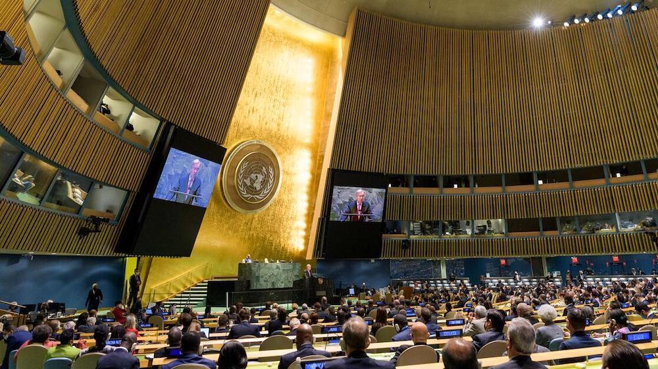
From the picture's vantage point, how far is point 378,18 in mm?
20516

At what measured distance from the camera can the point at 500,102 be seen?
21.0 m

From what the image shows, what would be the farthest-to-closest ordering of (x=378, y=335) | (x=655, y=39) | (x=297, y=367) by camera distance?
(x=655, y=39) > (x=378, y=335) > (x=297, y=367)

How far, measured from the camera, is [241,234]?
757 inches

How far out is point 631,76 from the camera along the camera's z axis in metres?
18.7

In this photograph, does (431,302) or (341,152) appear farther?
(341,152)

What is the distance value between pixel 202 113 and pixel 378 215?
9.75m

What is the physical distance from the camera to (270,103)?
19984 mm

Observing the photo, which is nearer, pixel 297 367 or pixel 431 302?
pixel 297 367

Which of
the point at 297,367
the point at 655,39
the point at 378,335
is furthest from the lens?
the point at 655,39

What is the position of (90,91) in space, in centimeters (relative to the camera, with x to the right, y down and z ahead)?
(-657, -255, 1140)

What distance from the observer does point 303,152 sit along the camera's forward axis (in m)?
21.3

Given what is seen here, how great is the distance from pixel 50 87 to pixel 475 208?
18.8 meters

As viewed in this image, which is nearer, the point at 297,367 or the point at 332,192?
the point at 297,367

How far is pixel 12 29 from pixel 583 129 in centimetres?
2159

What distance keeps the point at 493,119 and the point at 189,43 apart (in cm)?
1503

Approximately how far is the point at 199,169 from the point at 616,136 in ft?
60.5

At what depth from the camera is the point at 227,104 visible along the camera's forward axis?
50.8ft

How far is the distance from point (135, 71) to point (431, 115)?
46.8 ft

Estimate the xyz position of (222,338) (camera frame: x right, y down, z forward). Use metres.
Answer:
(-1.84, 2.66, 7.15)

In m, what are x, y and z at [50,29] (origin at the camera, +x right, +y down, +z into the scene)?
(-6.30, -3.50, 9.35)

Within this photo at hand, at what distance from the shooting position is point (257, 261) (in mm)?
18062

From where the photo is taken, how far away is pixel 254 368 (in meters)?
4.33
